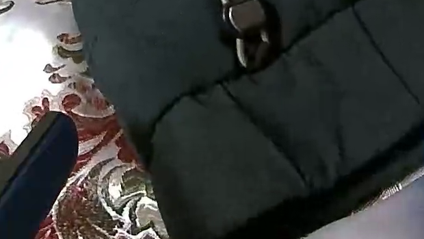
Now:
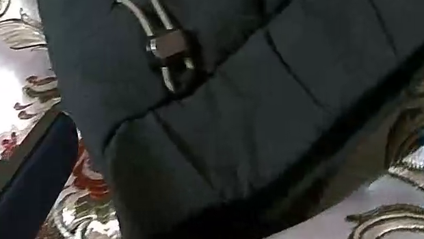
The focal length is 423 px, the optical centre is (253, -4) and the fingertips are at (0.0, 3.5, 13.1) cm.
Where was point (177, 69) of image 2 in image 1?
[251, 41]
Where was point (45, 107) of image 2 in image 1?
[79, 68]
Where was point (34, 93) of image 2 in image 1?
[66, 53]
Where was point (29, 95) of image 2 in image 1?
[61, 55]
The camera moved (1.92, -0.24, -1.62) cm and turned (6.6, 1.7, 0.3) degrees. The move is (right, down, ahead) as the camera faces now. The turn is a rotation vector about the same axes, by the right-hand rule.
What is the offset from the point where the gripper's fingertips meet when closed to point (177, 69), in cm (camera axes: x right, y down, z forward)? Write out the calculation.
Same point in image 1: (251, 41)
Lens distortion: small
Corrected for the turn = (251, 41) rotated by (-6.6, -1.7, -0.3) degrees = (239, 91)
Disparity in x = 239 − 177 = 62 px
Pixels from centre = 239 − 253 = -14 px
Depth = (focal length × move right − pixels from centre × move ahead) / disparity = (423 × 1.92 − (-14) × (-1.62)) / 62 = (812.16 − 22.68) / 62 = 789.48 / 62 = 12.7 cm
Right of the camera = (x − centre x) × depth / focal length = (177 − 253) × 12.7 / 423 = -2.3 cm
Down from the camera = (y − centre y) × depth / focal length = (69 − (-4)) × 12.7 / 423 = 2.2 cm
Offset = (right, down, depth) − fingertips = (-2.3, 2.2, 12.7) − (0.0, 3.5, 13.1) = (-2.3, -1.3, -0.4) cm
If I closed now, would that point be between the fingertips? maybe
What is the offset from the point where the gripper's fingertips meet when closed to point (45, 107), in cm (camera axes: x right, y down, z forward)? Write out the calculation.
Same point in image 1: (79, 68)
Lens distortion: too large to triangulate
Depth ≈ 17.2 cm
Right of the camera ≈ -9.5 cm
Down from the camera ≈ 5.1 cm
Offset = (right, down, depth) − fingertips = (-9.5, 5.1, 17.2) − (0.0, 3.5, 13.1) = (-9.5, 1.6, 4.1) cm
If I closed now, would that point be between the fingertips? no
